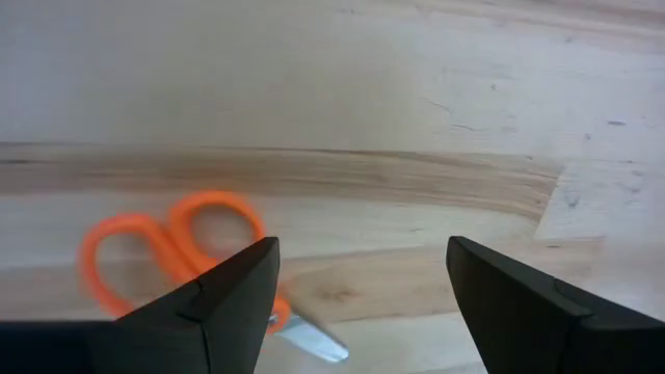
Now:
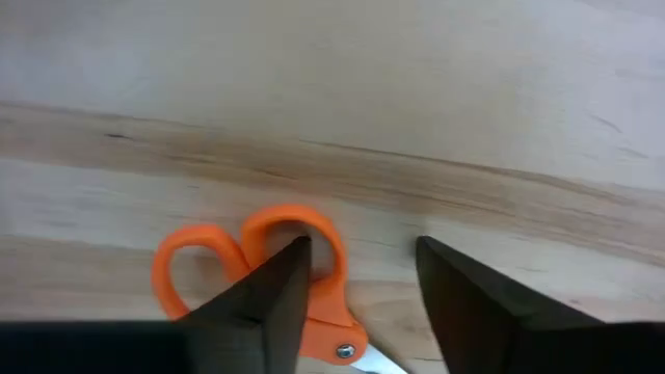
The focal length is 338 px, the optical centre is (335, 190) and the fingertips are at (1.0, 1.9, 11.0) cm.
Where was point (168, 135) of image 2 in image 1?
[75, 155]
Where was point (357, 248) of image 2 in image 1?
[269, 231]
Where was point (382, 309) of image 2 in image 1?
[300, 282]
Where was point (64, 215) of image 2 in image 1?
out of view
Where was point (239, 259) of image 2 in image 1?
[168, 243]
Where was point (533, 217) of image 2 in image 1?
[403, 186]
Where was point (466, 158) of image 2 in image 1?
[341, 145]
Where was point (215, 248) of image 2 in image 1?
[141, 233]
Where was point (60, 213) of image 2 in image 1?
out of view
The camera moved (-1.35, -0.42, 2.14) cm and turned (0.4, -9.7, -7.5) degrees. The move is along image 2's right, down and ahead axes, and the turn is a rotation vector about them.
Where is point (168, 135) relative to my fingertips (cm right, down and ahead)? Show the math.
Match in image 1: (75, 155)
Lens distortion: small
With the camera's turn undone = (75, 155) rotated by (-0.4, 9.7, 7.5) degrees = (162, 134)
Shift in x = 162 - 168 = -6 px, too small to triangulate
Estimated depth ≈ 9.3 cm
Right of the camera = (x - centre x) * depth / focal length = (168 - 335) * 9.3 / 338 = -4.6 cm
Down from the camera = (y - centre y) * depth / focal length = (135 - 190) * 9.3 / 338 = -1.5 cm
Offset = (right, down, depth) - fingertips = (-4.6, -1.5, 9.3) - (1.0, 1.9, 11.0) = (-5.6, -3.4, -1.7) cm
Would closing now pinch that exact spot? no
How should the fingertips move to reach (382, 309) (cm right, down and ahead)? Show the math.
Match in image 1: (300, 282)
Lens distortion: small
With the camera's turn undone = (300, 282) rotated by (-0.4, 9.7, 7.5) degrees = (345, 282)
Shift in x = 345 - 382 = -37 px
Pixels from centre = 345 - 335 = 10 px
Depth = (focal length * move right - pixels from centre * move ahead) / shift = (338 * (-1.35) - 10 * 2.14) / (-37) = (-456.3 - 21.4) / (-37) = -477.7 / (-37) = 12.9 cm
Right of the camera = (x - centre x) * depth / focal length = (382 - 335) * 12.9 / 338 = 1.8 cm
Down from the camera = (y - centre y) * depth / focal length = (309 - 190) * 12.9 / 338 = 4.5 cm
Offset = (right, down, depth) - fingertips = (1.8, 4.5, 12.9) - (1.0, 1.9, 11.0) = (0.8, 2.6, 1.9) cm
Would closing now pinch that exact spot? no
